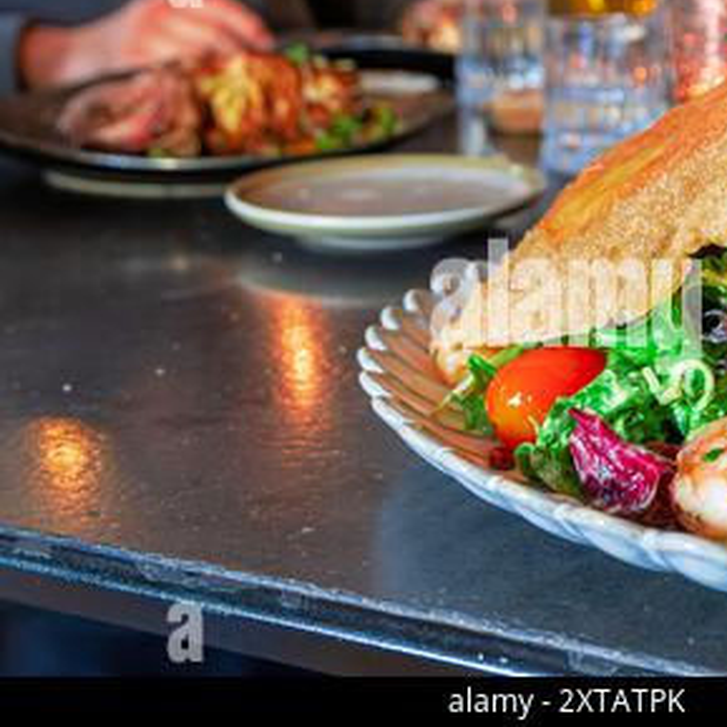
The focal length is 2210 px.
- What would you say the width of the glass of water at (599,86) is?
- About 3.2 inches
- Which is largest, the food on background plate at (230,109) or the white plate at (383,199)?
- The food on background plate
